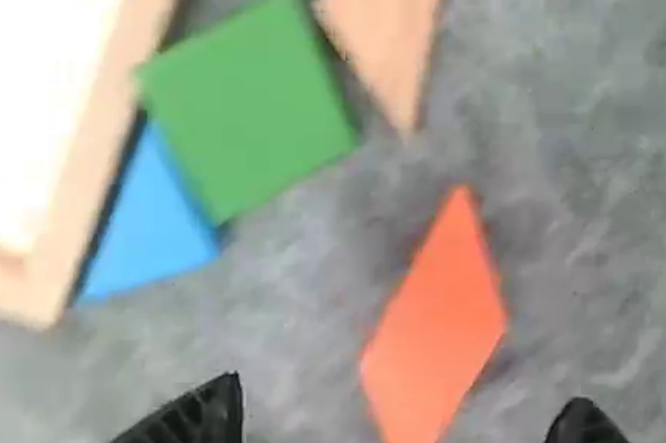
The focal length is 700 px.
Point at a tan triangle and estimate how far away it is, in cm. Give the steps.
Location: (395, 13)
Opposite edges: (317, 0), (435, 24)
Span in pixels = sqrt((435 - 317)^2 + (24 - 0)^2) = 120 px
Physical span: about 2.4 cm
Depth = focal length * physical span / span in pixels = 700 * 2.4 / 120 = 14.0 cm
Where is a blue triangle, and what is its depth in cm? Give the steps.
Location: (143, 230)
Opposite edges: (112, 212), (216, 252)
Span in pixels = sqrt((216 - 112)^2 + (252 - 212)^2) = 111 px
Physical span: about 2.4 cm
Depth = focal length * physical span / span in pixels = 700 * 2.4 / 111 = 15.1 cm
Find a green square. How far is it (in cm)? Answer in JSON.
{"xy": [247, 101], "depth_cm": 14.4}
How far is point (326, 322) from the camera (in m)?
0.170
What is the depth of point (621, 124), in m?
0.156
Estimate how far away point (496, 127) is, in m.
0.156
